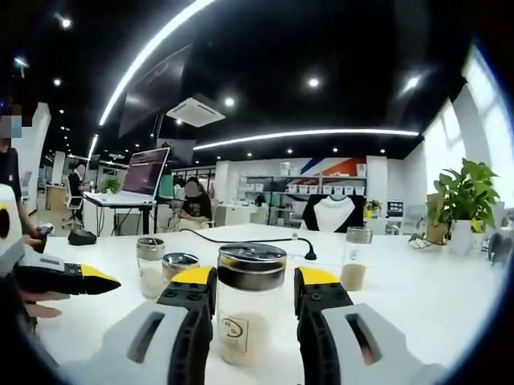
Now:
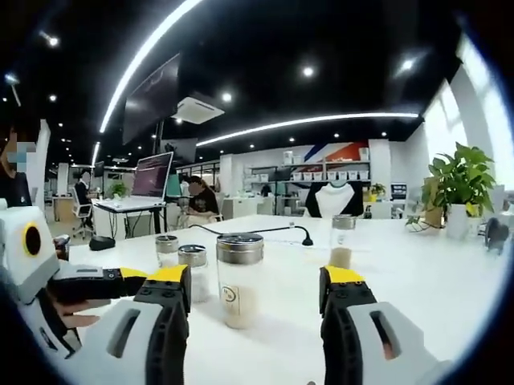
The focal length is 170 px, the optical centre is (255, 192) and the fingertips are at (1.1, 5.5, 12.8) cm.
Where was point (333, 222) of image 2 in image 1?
[348, 235]
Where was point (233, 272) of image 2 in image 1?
[240, 297]
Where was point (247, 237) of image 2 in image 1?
[263, 251]
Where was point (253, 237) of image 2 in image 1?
[270, 250]
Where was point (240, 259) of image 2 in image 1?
[253, 282]
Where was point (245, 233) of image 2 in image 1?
[251, 244]
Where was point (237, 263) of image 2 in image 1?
[248, 287]
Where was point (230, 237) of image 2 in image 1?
[238, 248]
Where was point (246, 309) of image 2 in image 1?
[255, 345]
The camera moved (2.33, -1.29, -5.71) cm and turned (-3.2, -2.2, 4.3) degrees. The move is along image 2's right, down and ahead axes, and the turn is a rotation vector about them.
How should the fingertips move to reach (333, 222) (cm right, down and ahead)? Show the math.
In image 1: (348, 235)
Lens distortion: too large to triangulate
Depth by eye ≈ 33.4 cm
Right of the camera ≈ 16.9 cm
Down from the camera ≈ 6.5 cm
From the fingertips = (right, down, depth) - fingertips = (16.9, 6.5, 33.4) - (1.1, 5.5, 12.8) = (15.8, 1.0, 20.6) cm
If I closed now, would that point be between the fingertips? no
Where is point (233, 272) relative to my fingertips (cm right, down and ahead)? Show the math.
In image 1: (240, 297)
Lens distortion: too large to triangulate
Depth by eye ≈ 16.4 cm
Right of the camera ≈ -2.3 cm
Down from the camera ≈ 8.4 cm
From the fingertips = (right, down, depth) - fingertips = (-2.3, 8.4, 16.4) - (1.1, 5.5, 12.8) = (-3.4, 2.9, 3.6) cm
If I closed now, would that point be between the fingertips? no
